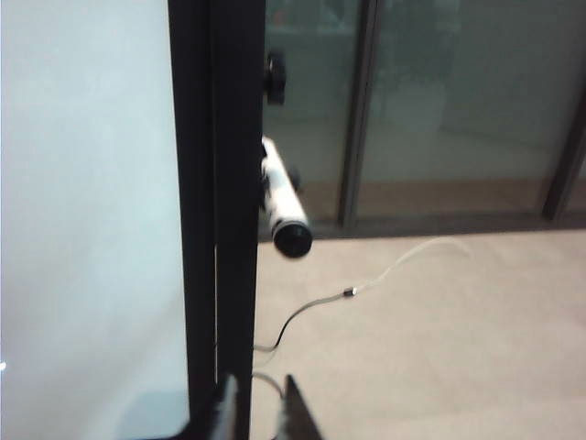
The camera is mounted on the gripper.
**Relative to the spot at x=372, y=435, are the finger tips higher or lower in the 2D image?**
higher

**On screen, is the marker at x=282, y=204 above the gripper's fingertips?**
yes

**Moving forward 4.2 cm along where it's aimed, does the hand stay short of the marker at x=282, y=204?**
yes

